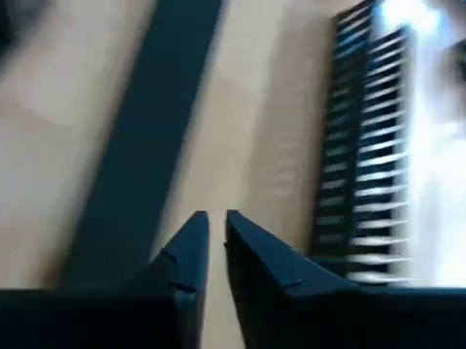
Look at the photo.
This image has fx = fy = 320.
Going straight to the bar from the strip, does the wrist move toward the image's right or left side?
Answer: right
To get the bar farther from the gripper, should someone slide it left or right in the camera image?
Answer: right
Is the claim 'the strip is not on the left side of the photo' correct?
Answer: no
